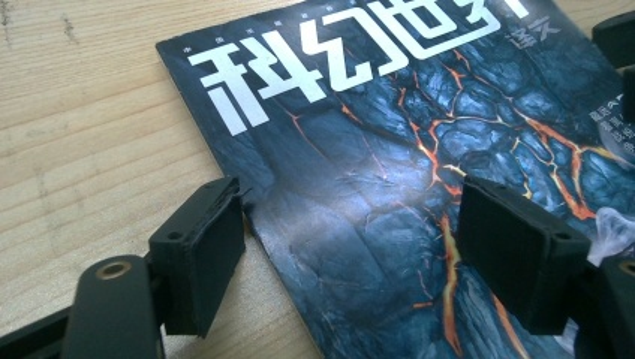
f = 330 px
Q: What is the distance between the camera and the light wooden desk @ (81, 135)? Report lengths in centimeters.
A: It's roughly 11.3 cm from the lens.
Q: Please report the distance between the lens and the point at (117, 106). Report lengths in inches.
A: Looks like 4.7 in.
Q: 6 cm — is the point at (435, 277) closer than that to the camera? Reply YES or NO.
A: NO.
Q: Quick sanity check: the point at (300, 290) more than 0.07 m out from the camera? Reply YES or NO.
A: YES.
